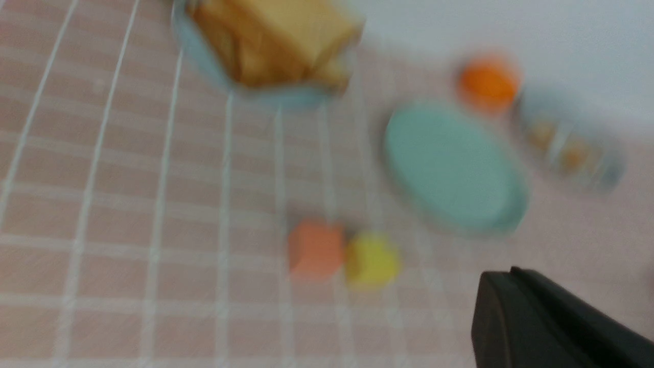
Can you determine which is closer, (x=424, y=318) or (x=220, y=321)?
(x=220, y=321)

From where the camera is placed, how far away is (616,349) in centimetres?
8.5

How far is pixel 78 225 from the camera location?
1.007ft

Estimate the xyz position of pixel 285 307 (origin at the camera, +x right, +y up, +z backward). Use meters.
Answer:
(-0.034, -0.089, -0.347)

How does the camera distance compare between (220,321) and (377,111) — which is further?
(377,111)

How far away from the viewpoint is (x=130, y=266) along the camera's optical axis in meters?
0.309

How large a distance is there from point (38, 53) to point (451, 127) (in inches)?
17.09

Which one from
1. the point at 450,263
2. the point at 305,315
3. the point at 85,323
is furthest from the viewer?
the point at 450,263

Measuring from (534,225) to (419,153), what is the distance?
0.541 feet

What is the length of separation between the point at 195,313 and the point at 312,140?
0.202m

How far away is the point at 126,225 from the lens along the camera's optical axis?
32.1 centimetres

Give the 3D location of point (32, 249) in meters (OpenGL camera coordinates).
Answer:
(-0.184, -0.037, -0.288)

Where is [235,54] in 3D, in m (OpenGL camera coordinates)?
(-0.087, 0.124, -0.425)

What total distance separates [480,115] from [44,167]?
506 mm

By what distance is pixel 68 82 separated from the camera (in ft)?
1.171

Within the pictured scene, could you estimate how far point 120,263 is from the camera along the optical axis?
12.09 inches

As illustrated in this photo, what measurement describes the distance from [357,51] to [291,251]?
308mm

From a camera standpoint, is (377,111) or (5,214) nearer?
(5,214)

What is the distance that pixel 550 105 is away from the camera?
2.380ft

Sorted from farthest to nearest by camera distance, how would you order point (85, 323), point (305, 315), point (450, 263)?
1. point (450, 263)
2. point (305, 315)
3. point (85, 323)

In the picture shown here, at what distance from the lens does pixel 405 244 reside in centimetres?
43.7

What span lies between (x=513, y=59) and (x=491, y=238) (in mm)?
296

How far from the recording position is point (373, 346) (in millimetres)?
364
